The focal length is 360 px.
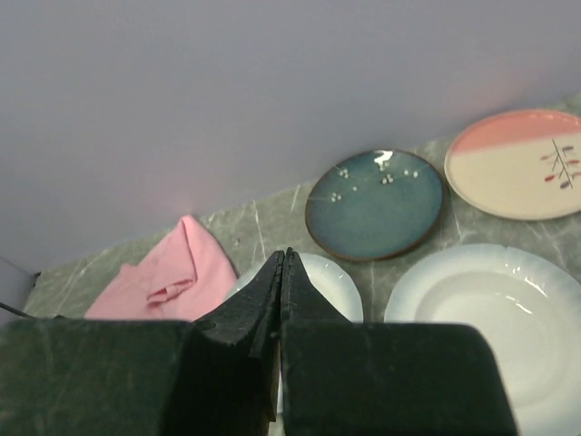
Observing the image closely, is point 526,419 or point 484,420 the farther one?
point 526,419

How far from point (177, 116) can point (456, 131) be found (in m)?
0.454

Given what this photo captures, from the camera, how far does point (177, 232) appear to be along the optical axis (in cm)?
66.7

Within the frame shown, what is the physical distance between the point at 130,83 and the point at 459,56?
0.469 m

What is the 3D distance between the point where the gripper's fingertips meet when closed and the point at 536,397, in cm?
32.7

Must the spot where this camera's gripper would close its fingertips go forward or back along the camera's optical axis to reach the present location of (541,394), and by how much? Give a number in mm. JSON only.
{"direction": "forward", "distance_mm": 180}

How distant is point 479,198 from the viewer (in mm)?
498

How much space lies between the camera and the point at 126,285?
0.648 m

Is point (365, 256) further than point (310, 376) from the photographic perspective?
Yes

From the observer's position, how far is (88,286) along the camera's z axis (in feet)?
2.325

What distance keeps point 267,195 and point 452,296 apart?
0.375 metres

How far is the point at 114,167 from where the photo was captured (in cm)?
61.3

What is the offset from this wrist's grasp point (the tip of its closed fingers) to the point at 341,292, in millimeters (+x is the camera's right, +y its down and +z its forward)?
(62, 79, 308)

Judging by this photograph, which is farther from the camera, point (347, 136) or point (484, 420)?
point (347, 136)

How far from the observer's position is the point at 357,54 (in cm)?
49.1

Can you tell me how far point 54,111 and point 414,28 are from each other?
1.737 ft

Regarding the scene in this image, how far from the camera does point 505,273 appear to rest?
399 millimetres

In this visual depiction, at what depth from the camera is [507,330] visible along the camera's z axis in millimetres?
384

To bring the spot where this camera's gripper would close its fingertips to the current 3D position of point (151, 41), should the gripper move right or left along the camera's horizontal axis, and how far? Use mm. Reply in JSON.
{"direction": "left", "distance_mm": 186}

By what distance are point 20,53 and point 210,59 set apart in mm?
246

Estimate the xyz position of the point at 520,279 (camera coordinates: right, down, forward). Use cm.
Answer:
(24.6, 6.9, 38.9)

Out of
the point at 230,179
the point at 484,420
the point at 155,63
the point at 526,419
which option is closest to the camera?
the point at 484,420

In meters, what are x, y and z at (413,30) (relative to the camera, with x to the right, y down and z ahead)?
(0.154, -0.247, 0.470)

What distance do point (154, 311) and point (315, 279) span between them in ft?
0.938

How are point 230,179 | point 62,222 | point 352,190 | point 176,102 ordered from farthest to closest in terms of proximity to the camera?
point 62,222, point 230,179, point 352,190, point 176,102

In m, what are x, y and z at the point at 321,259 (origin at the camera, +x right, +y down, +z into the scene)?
(0.034, 0.060, 0.495)

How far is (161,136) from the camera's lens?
572 mm
